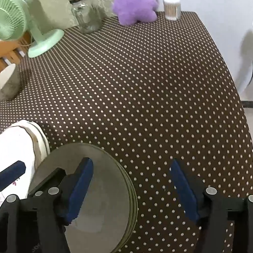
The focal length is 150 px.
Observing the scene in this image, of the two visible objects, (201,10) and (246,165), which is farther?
(201,10)

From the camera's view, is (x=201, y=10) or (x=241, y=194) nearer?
(x=241, y=194)

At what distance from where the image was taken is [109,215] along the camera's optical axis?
4.48 inches

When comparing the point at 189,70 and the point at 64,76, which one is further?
the point at 64,76

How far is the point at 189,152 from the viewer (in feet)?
0.678

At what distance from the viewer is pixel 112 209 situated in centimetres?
11.5

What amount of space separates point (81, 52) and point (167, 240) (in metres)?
0.459

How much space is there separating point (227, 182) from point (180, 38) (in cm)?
34.7

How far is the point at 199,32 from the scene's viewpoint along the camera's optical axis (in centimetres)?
33.2

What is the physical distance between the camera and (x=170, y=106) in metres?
0.248

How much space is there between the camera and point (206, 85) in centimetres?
25.2

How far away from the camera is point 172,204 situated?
0.593 ft

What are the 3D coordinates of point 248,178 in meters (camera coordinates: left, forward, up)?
(-0.182, 0.165, -0.080)

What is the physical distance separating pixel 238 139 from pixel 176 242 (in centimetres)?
18.0

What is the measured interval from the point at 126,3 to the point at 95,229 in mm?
507

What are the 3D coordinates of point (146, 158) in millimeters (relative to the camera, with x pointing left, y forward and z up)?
(-29, 217, -47)

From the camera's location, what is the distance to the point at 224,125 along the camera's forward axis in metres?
0.211
